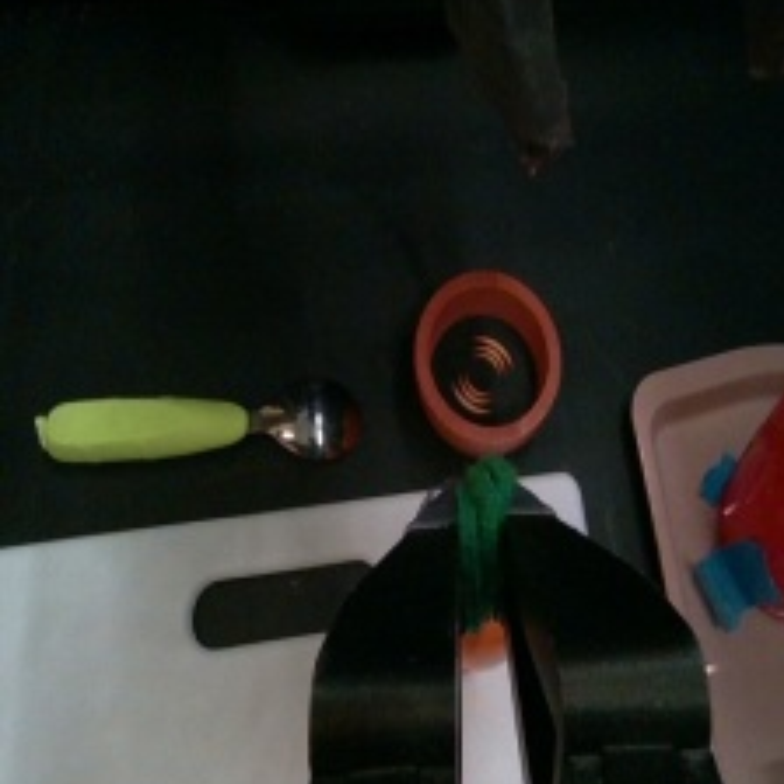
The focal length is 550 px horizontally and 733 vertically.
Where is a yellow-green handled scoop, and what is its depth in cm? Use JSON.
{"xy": [316, 421], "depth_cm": 26.1}
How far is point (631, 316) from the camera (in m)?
0.296
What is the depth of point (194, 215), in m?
0.295
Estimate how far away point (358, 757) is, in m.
0.070
